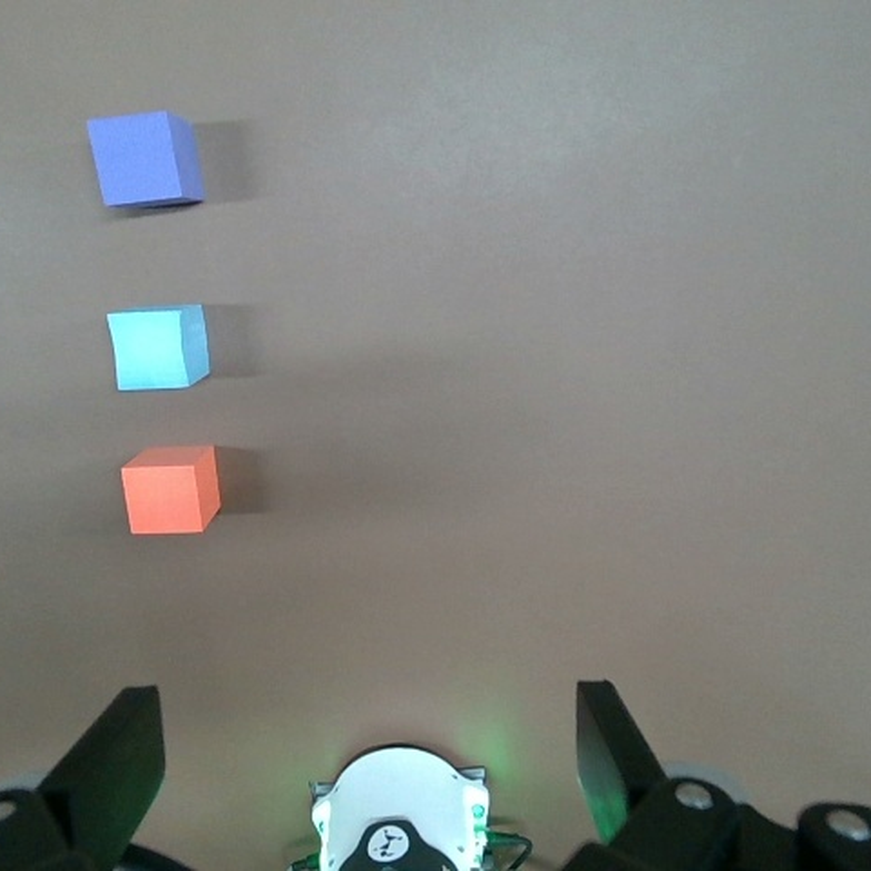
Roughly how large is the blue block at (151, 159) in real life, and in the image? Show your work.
Actual size: about 7.4 cm
Edges: (97, 166), (196, 154)
Apparent size = sqrt((196 - 97)^2 + (166 - 154)^2) = 100 px
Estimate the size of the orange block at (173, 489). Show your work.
Actual size: about 7.8 cm
Edges: (124, 491), (218, 488)
Apparent size = sqrt((218 - 124)^2 + (491 - 488)^2) = 94 px
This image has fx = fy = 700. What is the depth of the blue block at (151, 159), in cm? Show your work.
Distance = focal length * actual size / apparent size = 700 * 7.4 / 100 = 51.8 cm
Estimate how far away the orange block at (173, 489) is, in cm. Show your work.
Distance = focal length * actual size / apparent size = 700 * 7.8 / 94 = 58.1 cm
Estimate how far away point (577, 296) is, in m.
0.60
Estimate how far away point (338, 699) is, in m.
0.72
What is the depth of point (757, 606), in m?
0.68
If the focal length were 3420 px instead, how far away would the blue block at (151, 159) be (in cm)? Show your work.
Distance = focal length * actual size / apparent size = 3420 * 7.4 / 100 = 253.1 cm
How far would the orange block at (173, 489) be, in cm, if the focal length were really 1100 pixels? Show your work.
Distance = focal length * actual size / apparent size = 1100 * 7.8 / 94 = 91.3 cm
